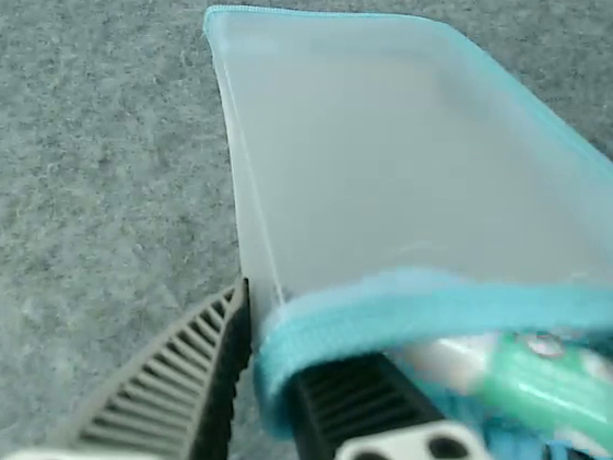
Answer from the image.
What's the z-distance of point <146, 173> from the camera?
0.197 m
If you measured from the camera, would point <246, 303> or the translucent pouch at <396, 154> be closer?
Point <246, 303>
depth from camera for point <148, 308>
0.177 m
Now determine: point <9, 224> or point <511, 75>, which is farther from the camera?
Point <511, 75>
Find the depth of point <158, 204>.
0.192 m
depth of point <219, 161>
0.203 m
